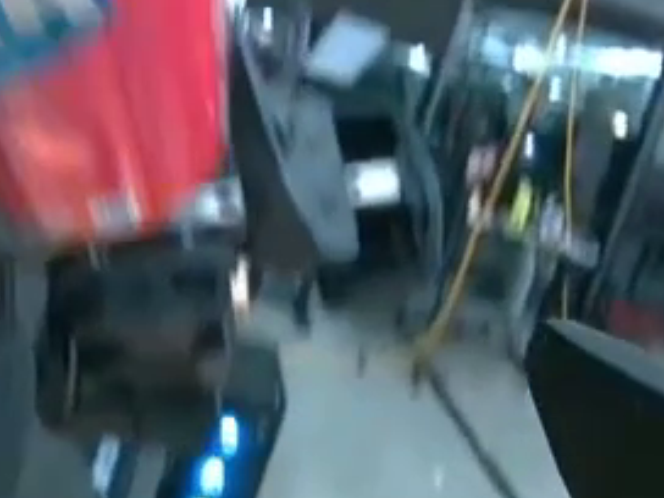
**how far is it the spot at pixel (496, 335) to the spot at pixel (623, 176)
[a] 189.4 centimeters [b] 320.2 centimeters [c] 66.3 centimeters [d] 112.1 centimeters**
[d] 112.1 centimeters

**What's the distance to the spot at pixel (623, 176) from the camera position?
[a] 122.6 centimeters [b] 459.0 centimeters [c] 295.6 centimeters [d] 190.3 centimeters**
[b] 459.0 centimeters

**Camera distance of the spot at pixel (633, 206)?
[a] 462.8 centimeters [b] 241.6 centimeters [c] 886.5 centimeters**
[a] 462.8 centimeters

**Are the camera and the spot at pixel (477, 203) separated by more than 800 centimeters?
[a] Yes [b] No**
[b] No

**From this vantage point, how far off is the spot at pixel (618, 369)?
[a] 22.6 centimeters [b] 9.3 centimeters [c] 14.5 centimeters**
[b] 9.3 centimeters

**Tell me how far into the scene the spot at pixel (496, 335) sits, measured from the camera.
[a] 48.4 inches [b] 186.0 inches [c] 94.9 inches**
[b] 186.0 inches

